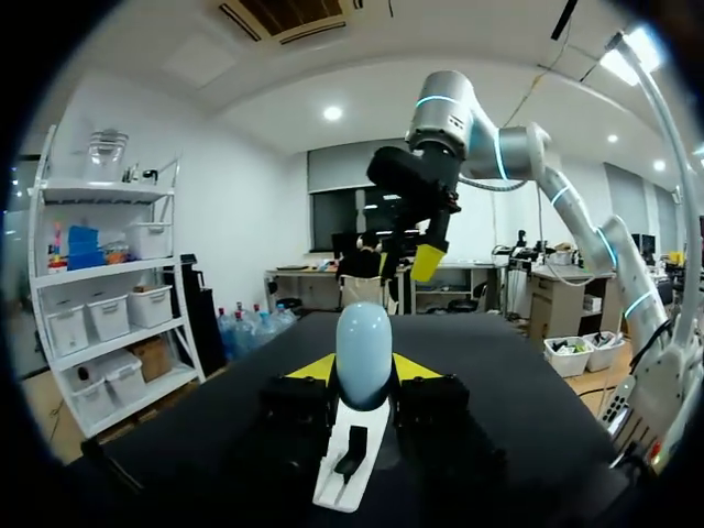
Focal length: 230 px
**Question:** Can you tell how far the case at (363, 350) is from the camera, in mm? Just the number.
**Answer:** 84

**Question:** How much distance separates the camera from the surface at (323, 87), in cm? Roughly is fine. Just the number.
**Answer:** 160

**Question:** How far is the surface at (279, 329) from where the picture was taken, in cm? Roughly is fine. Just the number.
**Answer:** 175

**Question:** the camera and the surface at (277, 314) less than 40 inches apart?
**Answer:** no

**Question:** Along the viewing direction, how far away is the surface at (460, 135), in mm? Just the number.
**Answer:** 257

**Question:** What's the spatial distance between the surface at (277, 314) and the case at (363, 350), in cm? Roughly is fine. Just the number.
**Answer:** 198

